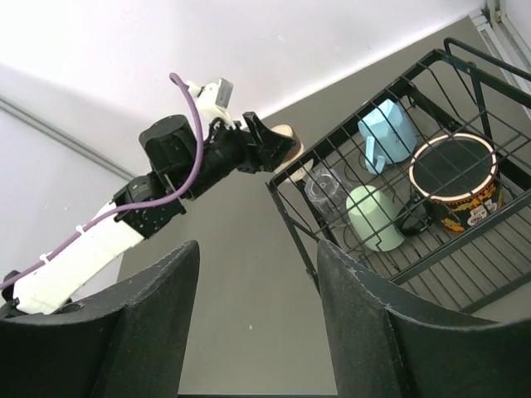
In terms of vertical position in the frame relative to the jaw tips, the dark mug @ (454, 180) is further up.
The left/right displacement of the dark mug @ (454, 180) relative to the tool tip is 10 inches right.
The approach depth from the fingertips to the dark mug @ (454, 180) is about 8 inches.
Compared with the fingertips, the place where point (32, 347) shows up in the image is lower.
